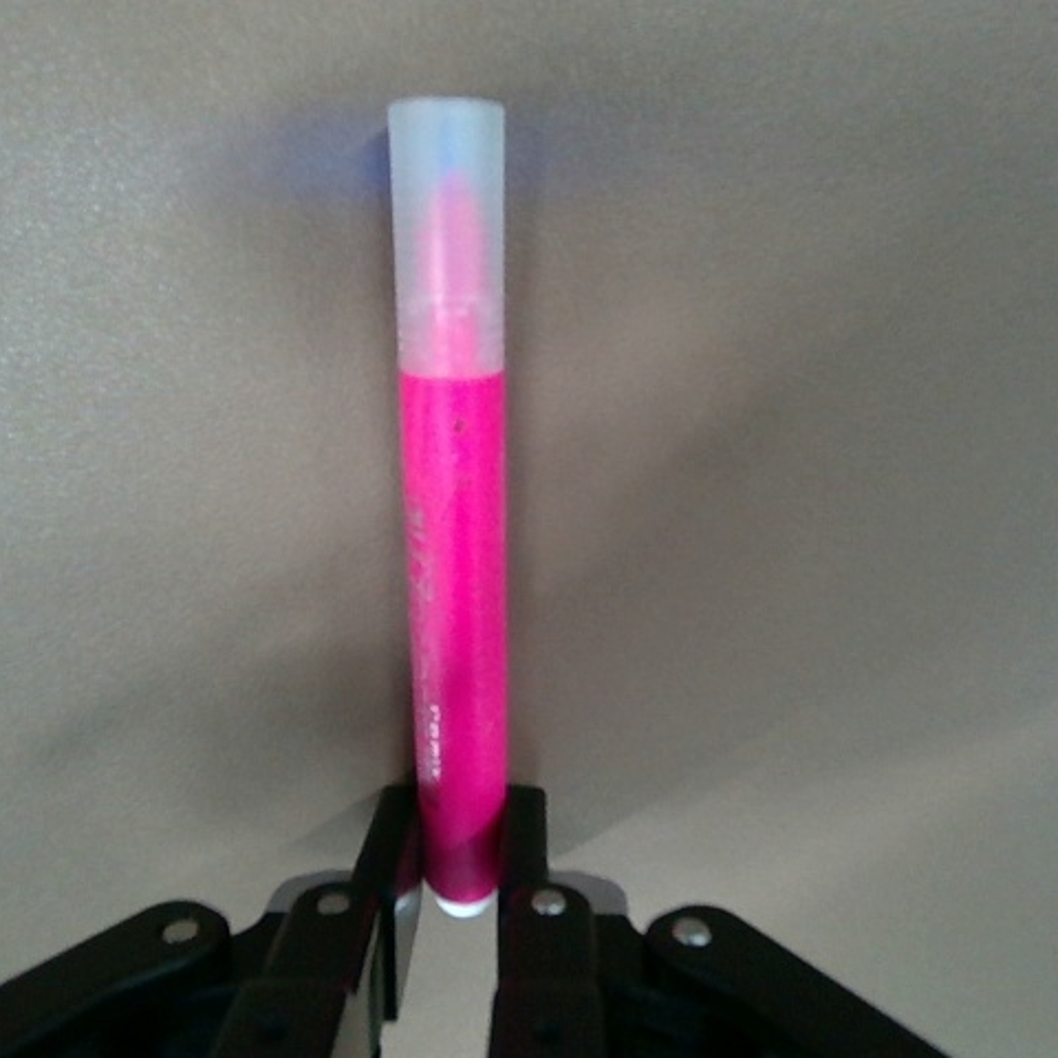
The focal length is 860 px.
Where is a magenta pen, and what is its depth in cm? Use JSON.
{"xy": [446, 142], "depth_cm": 10.5}
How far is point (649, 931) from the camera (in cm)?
11.1
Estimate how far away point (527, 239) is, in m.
0.123
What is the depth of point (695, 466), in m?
0.138
